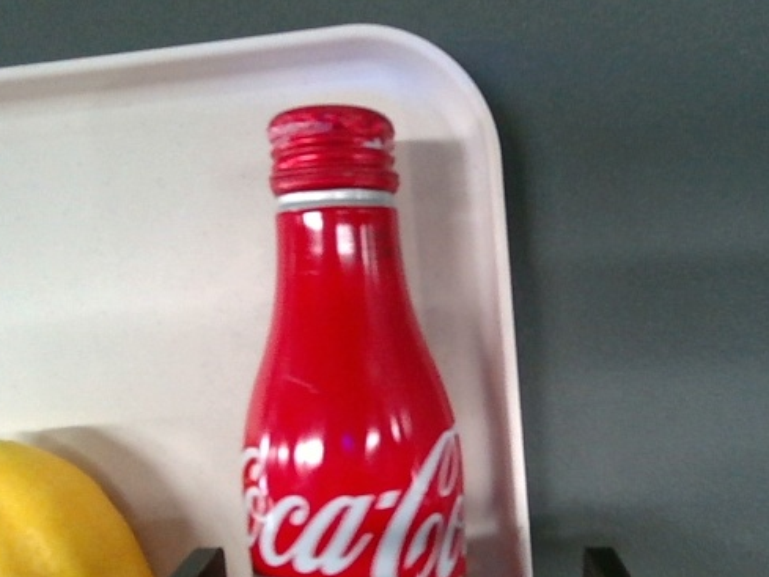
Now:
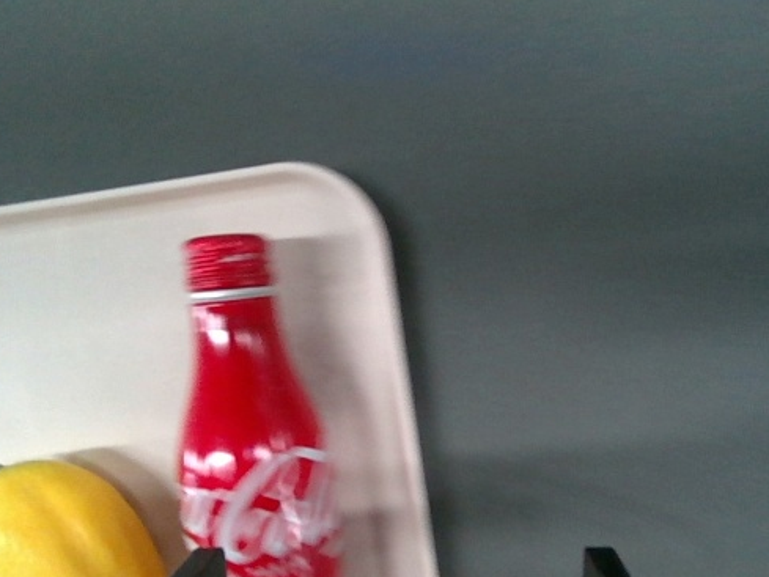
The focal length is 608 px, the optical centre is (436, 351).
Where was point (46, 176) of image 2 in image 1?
[23, 45]
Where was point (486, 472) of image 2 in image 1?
[613, 485]
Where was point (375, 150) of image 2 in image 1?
[487, 23]
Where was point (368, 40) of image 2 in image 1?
out of view
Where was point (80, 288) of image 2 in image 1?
[65, 204]
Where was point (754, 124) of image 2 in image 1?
out of view
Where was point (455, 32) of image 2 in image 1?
out of view
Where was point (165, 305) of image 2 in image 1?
[181, 233]
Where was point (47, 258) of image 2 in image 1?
[21, 160]
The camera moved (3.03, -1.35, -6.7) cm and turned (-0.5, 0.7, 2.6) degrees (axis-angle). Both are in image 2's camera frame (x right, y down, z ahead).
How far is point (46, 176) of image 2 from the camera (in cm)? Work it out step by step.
Match in image 1: (23, 45)
Lens distortion: small
Without the rotation = (23, 45) rotated by (0.5, -0.7, -2.6) degrees = (-4, 55)
Disparity in y = 55 - 176 = -121 px
Pixels from centre = 55 - 351 = -296 px
Depth = (focal length * move down - pixels from centre * move ahead) / disparity = (608 * (-1.35) - (-296) * (-6.7)) / (-121) = (-820.8 - 1983.2) / (-121) = -2804 / (-121) = 23.2 cm
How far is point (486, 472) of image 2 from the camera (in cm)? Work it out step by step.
Match in image 1: (613, 485)
Lens distortion: small
Without the rotation = (613, 485) rotated by (0.5, -0.7, -2.6) degrees = (610, 471)
Disparity in x = 610 - 486 = 124 px
Pixels from centre = 610 - 436 = 174 px
Depth = (focal length * move right - pixels from centre * move ahead) / disparity = (608 * 3.03 - 174 * (-6.7)) / 124 = (1842.24 - (-1165.8)) / 124 = 3008.04 / 124 = 24.3 cm
